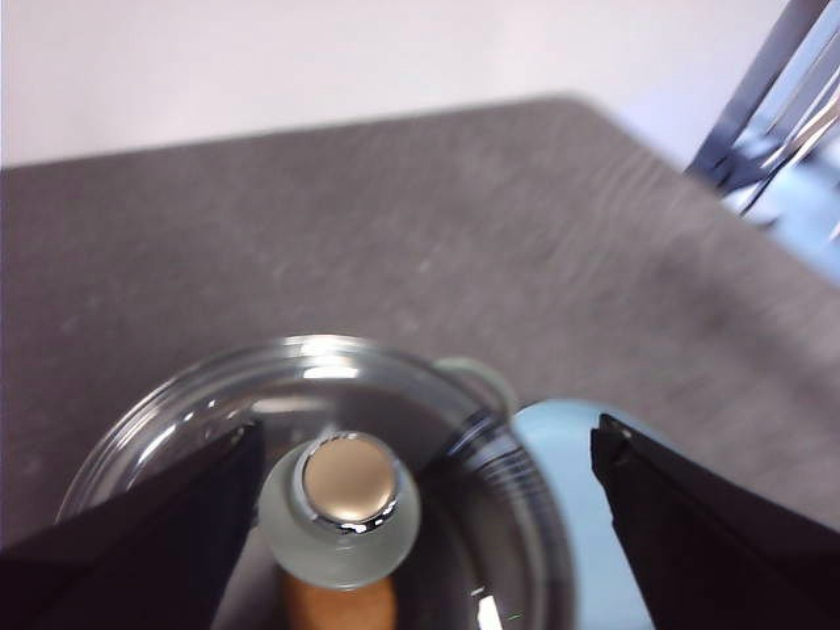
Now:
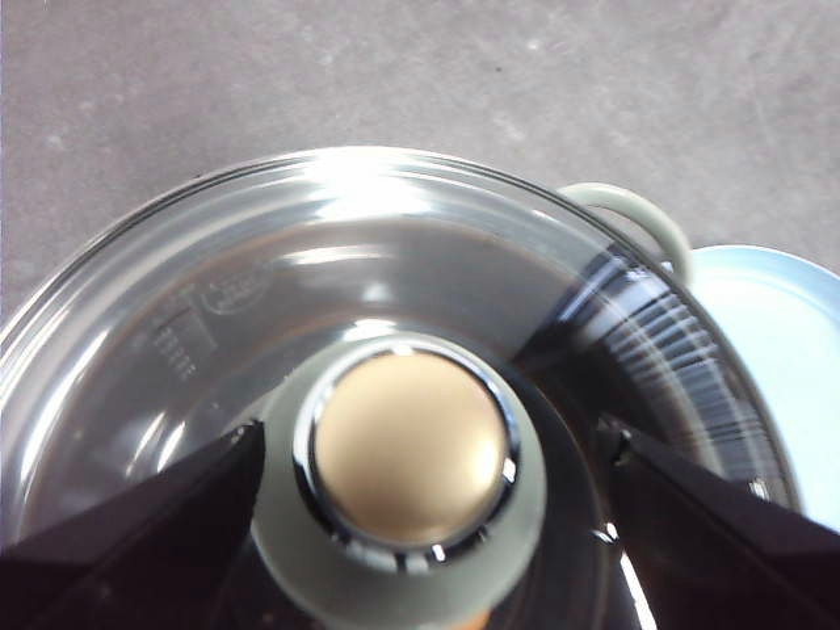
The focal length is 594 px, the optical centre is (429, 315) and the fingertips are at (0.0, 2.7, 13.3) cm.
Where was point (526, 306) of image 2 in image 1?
[422, 440]
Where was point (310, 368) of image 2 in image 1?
[297, 450]
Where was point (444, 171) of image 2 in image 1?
[366, 353]
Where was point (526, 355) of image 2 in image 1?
[423, 476]
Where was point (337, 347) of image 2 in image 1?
[312, 440]
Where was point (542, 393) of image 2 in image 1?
[433, 502]
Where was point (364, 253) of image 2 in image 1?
[316, 401]
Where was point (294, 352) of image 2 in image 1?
[276, 459]
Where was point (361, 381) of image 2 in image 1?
[328, 450]
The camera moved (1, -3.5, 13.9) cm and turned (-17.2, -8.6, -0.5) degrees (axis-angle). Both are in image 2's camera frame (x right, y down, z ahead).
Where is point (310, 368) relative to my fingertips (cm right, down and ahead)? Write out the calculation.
Match in image 1: (297, 450)
Lens distortion: small
Corrected for the turn = (297, 450) rotated by (17.2, 8.6, 0.5) degrees = (390, 267)
Shift in y = 267 - 368 = -101 px
Pixels from centre = 267 - 315 = -48 px
Depth = (focal length * move down - pixels from centre * move ahead) / shift = (594 * (-3.5) - (-48) * 13.9) / (-101) = (-2079 - (-667.2)) / (-101) = -1411.8 / (-101) = 14.0 cm
Right of the camera = (x - centre x) * depth / focal length = (310 - 429) * 14.0 / 594 = -2.8 cm
Down from the camera = (y - centre y) * depth / focal length = (368 - 315) * 14.0 / 594 = 1.2 cm
From the fingertips = (right, down, depth) - fingertips = (-2.8, 1.2, 14.0) - (0.0, 2.7, 13.3) = (-2.8, -1.5, 0.7) cm
Would closing now pinch that exact spot? maybe
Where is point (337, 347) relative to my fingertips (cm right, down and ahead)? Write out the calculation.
Match in image 1: (312, 440)
Lens distortion: small
Corrected for the turn = (312, 440) rotated by (17.2, 8.6, 0.5) degrees = (404, 258)
Shift in y = 258 - 347 = -89 px
Pixels from centre = 258 - 315 = -57 px
Depth = (focal length * move down - pixels from centre * move ahead) / shift = (594 * (-3.5) - (-57) * 13.9) / (-89) = (-2079 - (-792.3)) / (-89) = -1286.7 / (-89) = 14.5 cm
Right of the camera = (x - centre x) * depth / focal length = (337 - 429) * 14.5 / 594 = -2.2 cm
Down from the camera = (y - centre y) * depth / focal length = (347 - 315) * 14.5 / 594 = 0.8 cm
From the fingertips = (right, down, depth) - fingertips = (-2.2, 0.8, 14.5) - (0.0, 2.7, 13.3) = (-2.2, -1.9, 1.2) cm
Would closing now pinch that exact spot? no
